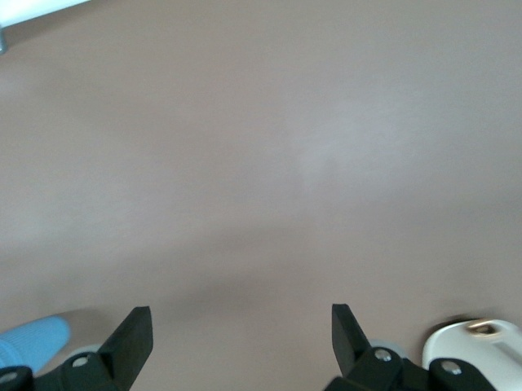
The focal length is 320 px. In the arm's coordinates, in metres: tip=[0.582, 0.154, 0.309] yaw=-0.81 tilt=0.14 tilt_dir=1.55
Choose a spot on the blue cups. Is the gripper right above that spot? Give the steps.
Blue cups: pixel (32, 343)
Going straight down, the gripper lands at: (275, 232)
Offset right in the image ≈ -0.338 m
Offset up in the image ≈ -0.148 m
Image right, in the arm's axes = (cos(yaw), sin(yaw)) = (cos(-0.81), sin(-0.81)) = (0.689, -0.724)
Image up, in the arm's axes = (-sin(yaw), cos(yaw)) = (0.724, 0.689)
Move = offset right × image right + offset up × image up = -0.338 × (0.689, -0.724) + (-0.148) × (0.724, 0.689) = (-0.340, 0.143) m
Target = tip + move = (0.582, 0.154) + (-0.340, 0.143) = (0.242, 0.297) m
Distance to move = √((-0.340)² + 0.143²) = 0.369 m
Lined up (within 0.02 m)? 0.369 ≥ 0.02, so no
